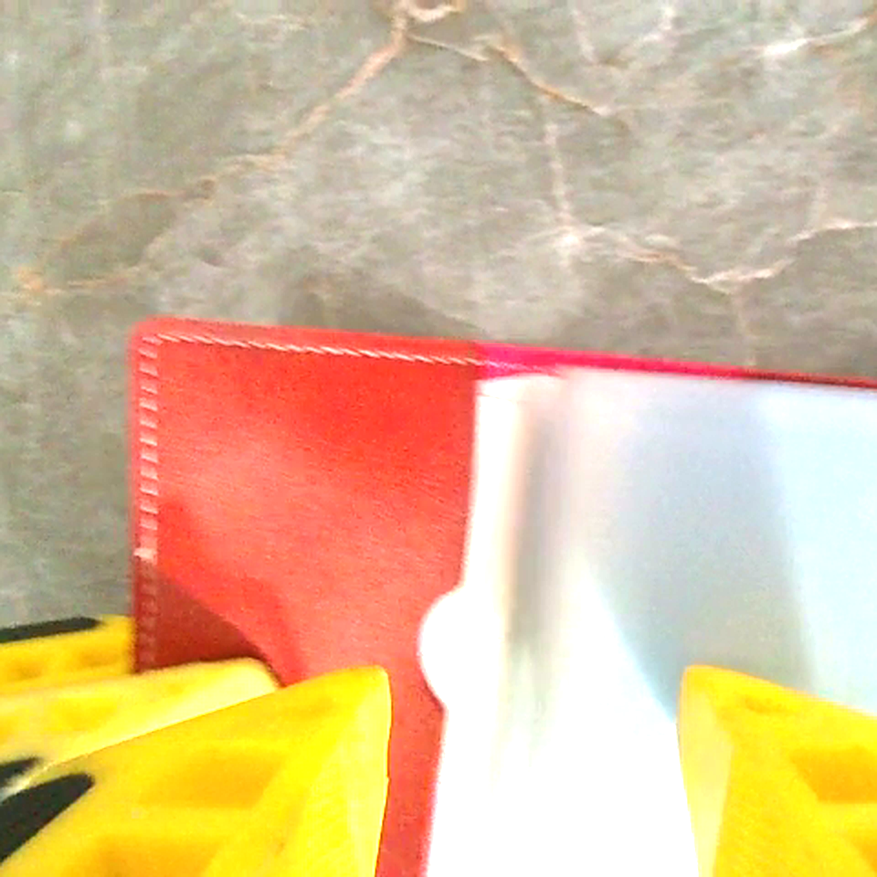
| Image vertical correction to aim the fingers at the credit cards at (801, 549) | Up. |
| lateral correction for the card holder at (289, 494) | Left. |
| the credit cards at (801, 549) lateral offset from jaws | Right 3.3 cm. |
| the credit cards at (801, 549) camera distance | 9.0 cm. |
